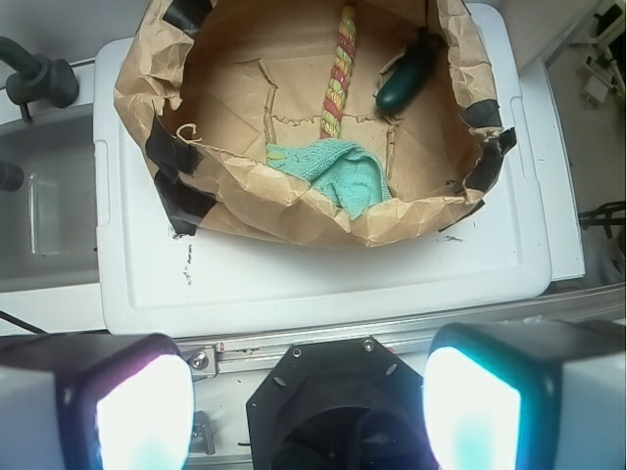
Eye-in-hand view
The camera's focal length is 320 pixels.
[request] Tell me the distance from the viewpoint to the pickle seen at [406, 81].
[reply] approx. 11 inches
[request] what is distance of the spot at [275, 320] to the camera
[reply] approx. 11 inches
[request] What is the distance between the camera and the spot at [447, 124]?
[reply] approx. 11 inches
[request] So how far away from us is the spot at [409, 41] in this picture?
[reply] approx. 12 inches
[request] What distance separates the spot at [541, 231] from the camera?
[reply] approx. 11 inches
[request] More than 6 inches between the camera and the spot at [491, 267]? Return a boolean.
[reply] true
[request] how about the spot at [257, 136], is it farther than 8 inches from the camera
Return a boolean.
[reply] true
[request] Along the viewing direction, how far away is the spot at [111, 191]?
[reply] approx. 12 inches
